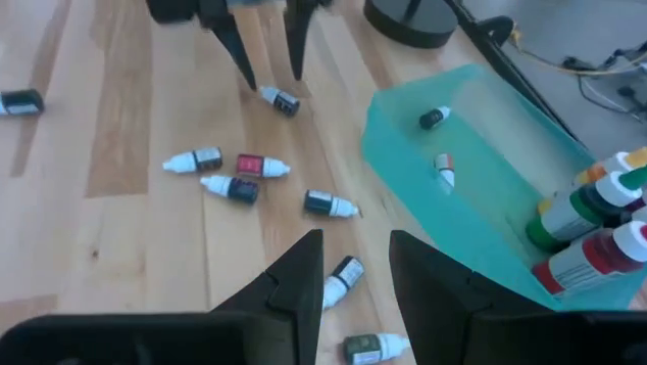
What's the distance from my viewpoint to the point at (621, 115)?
Roughly 87.8 inches from the viewpoint.
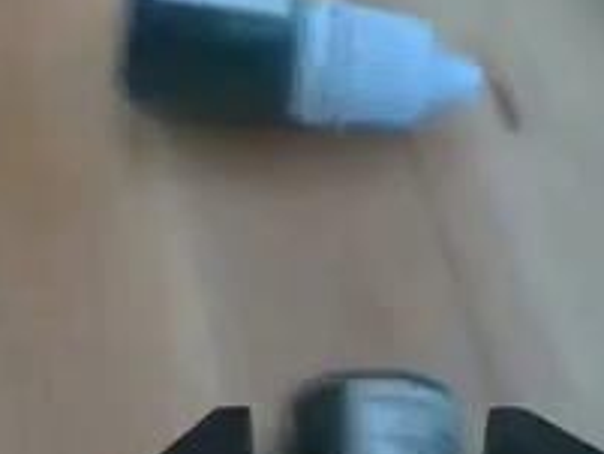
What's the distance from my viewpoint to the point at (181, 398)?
Roughly 4.8 inches from the viewpoint.
